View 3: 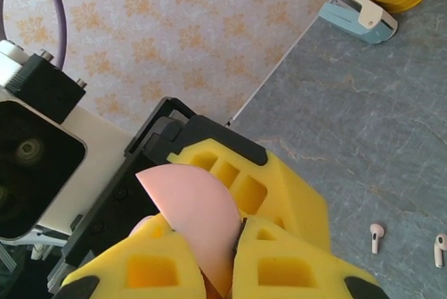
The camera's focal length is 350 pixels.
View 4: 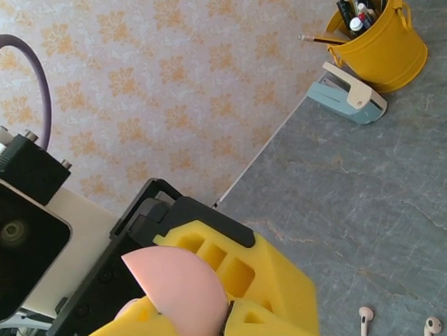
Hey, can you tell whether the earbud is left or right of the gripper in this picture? Right
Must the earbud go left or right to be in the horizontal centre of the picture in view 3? Left
